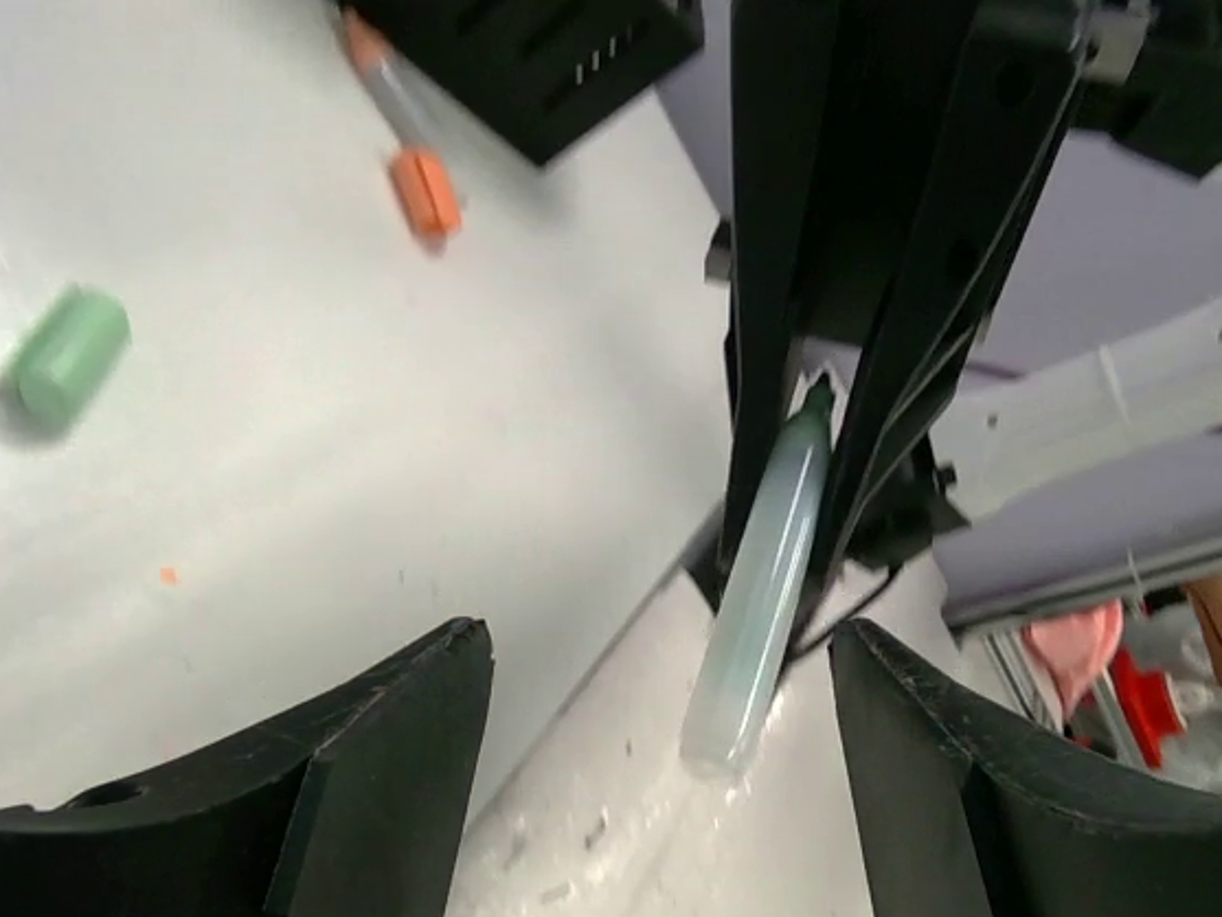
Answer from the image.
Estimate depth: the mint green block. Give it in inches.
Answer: 9.7
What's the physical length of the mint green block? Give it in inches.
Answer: 1.6
